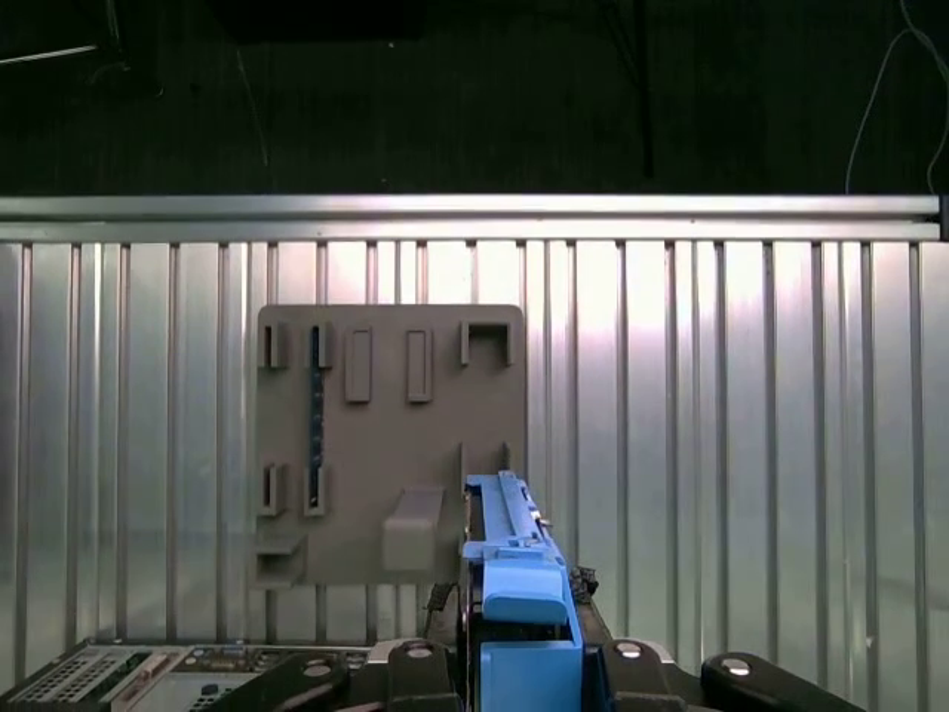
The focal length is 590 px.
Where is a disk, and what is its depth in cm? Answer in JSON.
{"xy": [510, 573], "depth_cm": 13.1}
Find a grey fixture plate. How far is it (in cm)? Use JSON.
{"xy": [395, 444], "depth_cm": 45.1}
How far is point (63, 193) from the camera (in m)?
1.281
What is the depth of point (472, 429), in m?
0.453
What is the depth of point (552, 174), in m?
1.276
